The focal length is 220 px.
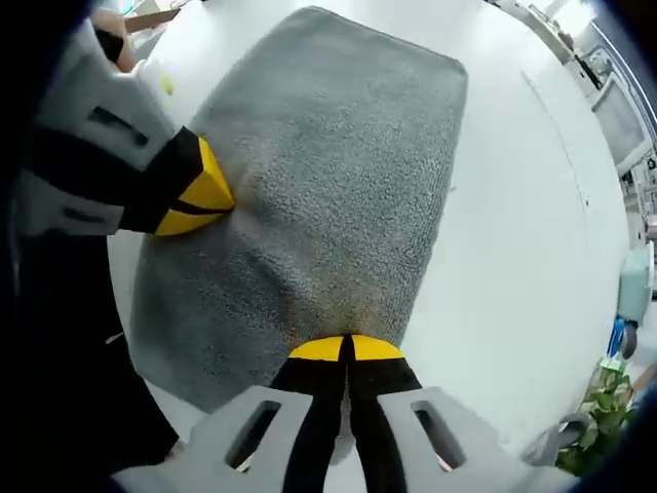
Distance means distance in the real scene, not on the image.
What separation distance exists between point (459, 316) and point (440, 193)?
84 millimetres

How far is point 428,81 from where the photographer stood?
139 mm

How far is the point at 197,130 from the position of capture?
0.127 metres

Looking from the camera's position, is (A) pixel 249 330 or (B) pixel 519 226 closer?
(A) pixel 249 330

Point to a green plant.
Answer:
(606,411)

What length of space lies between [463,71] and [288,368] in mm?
280

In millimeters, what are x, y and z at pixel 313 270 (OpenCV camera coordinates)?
(-15, 17, 116)

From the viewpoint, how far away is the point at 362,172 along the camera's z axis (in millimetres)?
123

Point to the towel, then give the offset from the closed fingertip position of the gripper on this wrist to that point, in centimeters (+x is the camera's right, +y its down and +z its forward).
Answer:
(349, 164), offset (-0.6, -9.9, -0.4)

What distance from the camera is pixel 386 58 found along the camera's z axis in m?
0.139

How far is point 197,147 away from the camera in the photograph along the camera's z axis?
7.4 centimetres

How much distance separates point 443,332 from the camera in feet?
0.407

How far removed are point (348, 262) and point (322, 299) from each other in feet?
0.081

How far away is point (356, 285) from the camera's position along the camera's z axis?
0.116 metres

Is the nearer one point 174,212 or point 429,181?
point 174,212

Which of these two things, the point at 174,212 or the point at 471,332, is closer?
the point at 174,212

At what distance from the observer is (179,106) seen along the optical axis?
126mm

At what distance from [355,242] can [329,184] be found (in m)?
0.037

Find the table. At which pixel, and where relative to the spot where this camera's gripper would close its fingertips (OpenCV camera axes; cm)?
(524,205), offset (15.0, -8.4, 1.1)

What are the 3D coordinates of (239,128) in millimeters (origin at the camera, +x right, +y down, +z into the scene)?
(-69, -75, 123)
